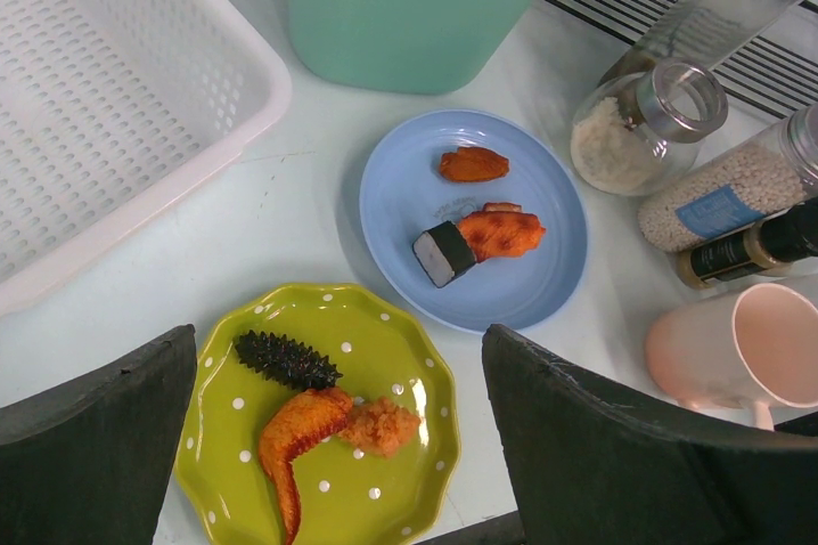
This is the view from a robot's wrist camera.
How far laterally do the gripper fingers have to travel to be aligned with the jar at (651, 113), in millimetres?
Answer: Right: 239 mm.
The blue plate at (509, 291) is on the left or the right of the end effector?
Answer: Right.
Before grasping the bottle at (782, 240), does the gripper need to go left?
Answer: No.
